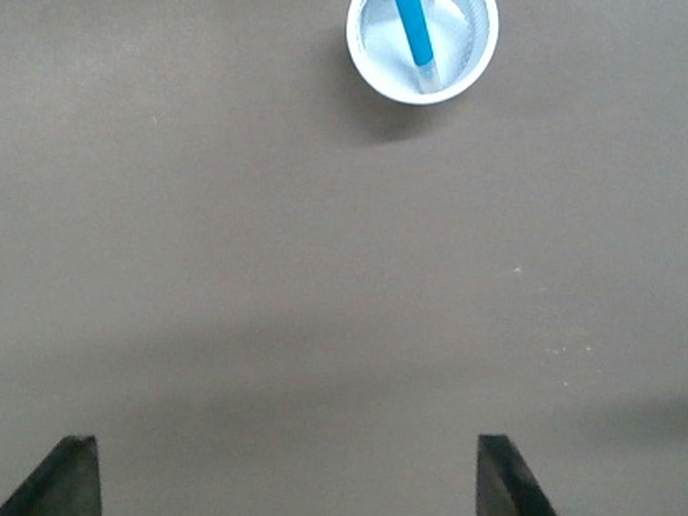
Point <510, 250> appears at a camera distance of 0.511 m.
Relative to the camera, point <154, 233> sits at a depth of 0.523 m.
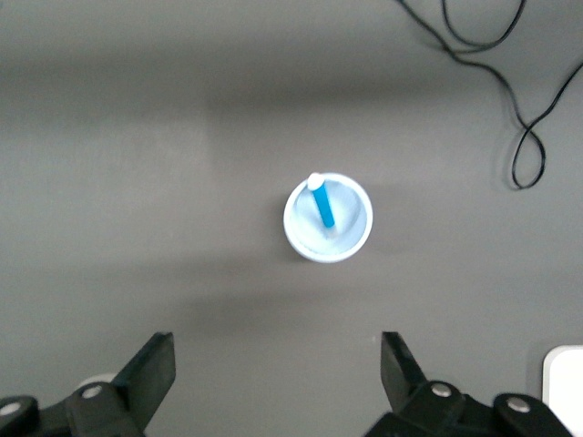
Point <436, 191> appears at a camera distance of 0.454 m.
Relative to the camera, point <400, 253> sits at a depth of 0.466 m.
